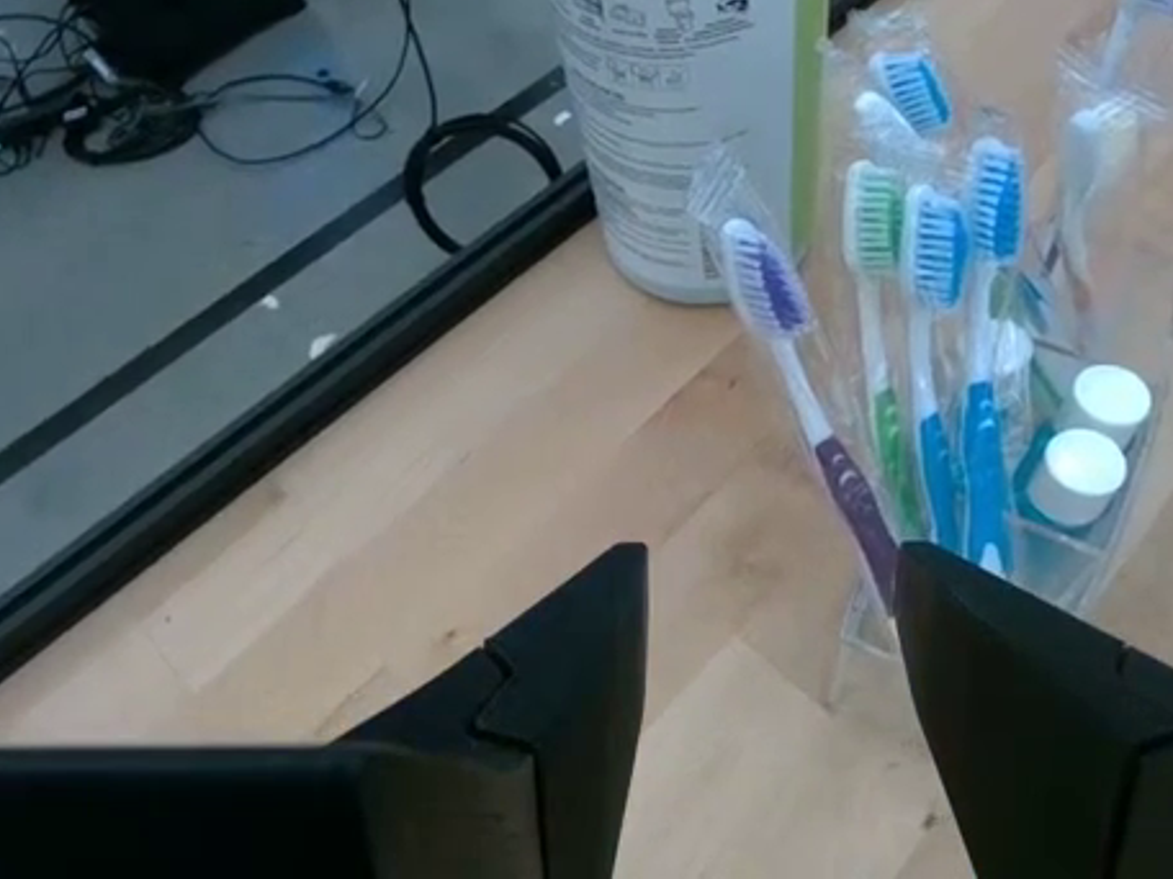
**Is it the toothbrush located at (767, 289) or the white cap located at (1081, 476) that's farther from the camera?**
The white cap sits farther back.

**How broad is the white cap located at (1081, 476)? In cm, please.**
Around 2.0 cm across.

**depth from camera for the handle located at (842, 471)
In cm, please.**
Roughly 23.0 cm.

